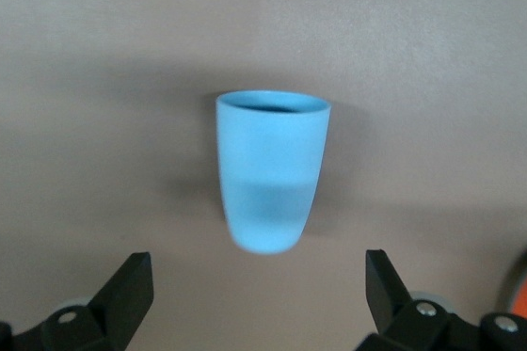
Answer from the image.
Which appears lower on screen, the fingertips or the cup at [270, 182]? the fingertips
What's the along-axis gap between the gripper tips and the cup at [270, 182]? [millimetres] 77
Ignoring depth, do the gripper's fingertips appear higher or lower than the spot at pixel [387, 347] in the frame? higher
